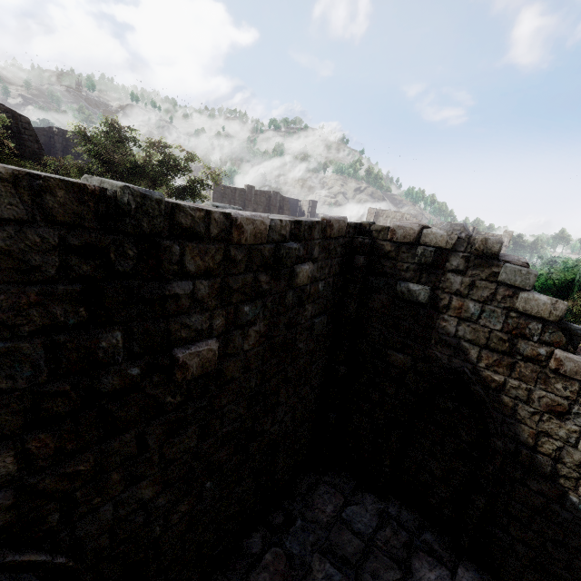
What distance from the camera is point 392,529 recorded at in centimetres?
694

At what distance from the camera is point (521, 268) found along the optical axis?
539 centimetres

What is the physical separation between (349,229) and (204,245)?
3.98m

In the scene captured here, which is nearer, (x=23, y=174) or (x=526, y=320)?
(x=23, y=174)

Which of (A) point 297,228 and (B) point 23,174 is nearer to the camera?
(B) point 23,174

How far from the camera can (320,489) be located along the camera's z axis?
25.1 ft

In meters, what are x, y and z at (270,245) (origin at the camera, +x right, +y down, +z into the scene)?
(-0.29, -0.63, 4.08)

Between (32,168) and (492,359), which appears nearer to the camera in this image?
(492,359)

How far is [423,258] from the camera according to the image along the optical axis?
245 inches

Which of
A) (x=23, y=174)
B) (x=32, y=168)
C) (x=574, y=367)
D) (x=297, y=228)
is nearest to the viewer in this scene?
(x=23, y=174)

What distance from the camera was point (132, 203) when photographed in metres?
2.32

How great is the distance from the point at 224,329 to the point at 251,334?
2.03ft

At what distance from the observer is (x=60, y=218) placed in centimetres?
206

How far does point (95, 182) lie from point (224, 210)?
4.39 feet

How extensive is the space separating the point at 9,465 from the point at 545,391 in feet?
25.2

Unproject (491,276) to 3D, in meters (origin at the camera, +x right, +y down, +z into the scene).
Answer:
(3.93, -0.28, 5.68)

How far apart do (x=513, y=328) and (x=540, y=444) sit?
2292mm

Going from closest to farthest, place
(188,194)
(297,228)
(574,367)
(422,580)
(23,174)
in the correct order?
(23,174) → (297,228) → (574,367) → (422,580) → (188,194)

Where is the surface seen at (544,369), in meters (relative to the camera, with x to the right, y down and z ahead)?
(4.73, 1.48, 5.41)

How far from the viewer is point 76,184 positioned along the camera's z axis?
2070mm

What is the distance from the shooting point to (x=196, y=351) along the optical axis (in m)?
3.39

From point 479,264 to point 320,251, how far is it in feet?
10.6

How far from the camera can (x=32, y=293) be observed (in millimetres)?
2072
